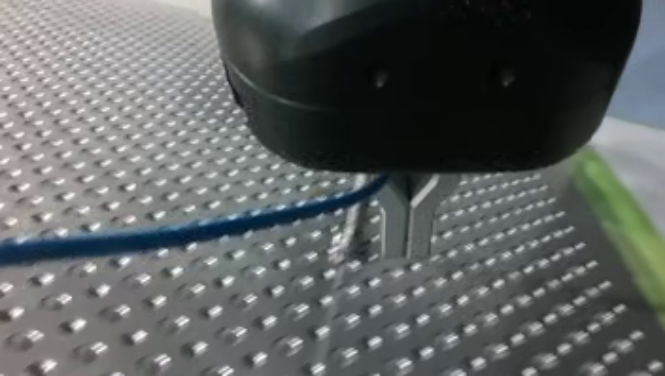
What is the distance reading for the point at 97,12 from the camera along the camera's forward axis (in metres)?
0.583

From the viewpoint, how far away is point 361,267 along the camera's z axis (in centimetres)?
25.7

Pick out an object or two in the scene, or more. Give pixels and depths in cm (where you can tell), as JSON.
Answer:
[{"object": "blue cable", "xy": [144, 240]}, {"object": "thin post", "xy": [350, 218], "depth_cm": 27.0}]

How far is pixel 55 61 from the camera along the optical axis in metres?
0.430

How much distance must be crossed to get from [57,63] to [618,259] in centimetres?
39.3

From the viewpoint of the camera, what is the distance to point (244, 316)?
212mm

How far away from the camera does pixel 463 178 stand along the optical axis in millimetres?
382

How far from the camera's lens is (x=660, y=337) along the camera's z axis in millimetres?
251

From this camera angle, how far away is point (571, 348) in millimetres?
231

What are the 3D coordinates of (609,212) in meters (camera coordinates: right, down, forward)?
(0.186, 0.016, 0.378)

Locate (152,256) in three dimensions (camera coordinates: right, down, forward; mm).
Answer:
(-73, 28, 235)

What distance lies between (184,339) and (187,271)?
0.130 ft

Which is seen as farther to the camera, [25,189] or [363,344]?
[25,189]

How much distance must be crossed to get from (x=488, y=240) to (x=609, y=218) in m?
0.117

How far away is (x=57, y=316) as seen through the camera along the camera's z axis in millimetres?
194

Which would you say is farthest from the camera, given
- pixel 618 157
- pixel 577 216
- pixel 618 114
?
pixel 618 114

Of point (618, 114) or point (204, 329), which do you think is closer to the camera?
point (204, 329)

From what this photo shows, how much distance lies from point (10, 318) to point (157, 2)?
562mm
